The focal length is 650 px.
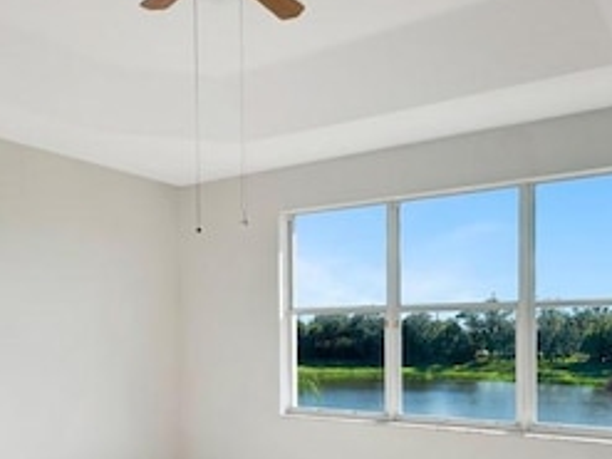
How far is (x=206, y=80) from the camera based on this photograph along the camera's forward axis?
3.85 m

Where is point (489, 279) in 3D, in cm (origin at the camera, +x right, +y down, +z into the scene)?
(114, 32, 392)

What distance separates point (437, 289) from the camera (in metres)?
4.13

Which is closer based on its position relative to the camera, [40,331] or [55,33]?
[55,33]

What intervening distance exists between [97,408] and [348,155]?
252 cm

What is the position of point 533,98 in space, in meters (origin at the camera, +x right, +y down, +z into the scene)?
(1.20, -0.66, 3.46)

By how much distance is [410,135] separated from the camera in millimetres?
4114

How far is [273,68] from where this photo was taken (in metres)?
3.67

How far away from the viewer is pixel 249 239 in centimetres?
500

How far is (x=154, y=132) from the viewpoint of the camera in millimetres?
4215

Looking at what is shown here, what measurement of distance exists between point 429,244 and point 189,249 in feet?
6.81

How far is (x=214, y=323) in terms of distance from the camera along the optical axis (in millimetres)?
5107

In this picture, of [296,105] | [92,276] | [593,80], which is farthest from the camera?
[92,276]

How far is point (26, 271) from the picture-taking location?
4.40 m

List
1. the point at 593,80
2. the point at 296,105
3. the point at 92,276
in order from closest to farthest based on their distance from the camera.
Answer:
the point at 593,80 < the point at 296,105 < the point at 92,276

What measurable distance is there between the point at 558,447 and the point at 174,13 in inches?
115

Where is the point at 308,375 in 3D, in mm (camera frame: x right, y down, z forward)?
(30, 1095, 4701)

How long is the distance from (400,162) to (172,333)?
7.62ft

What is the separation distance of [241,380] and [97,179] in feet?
5.83

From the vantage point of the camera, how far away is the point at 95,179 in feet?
16.1

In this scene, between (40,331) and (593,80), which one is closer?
(593,80)

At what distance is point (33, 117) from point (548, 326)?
126 inches
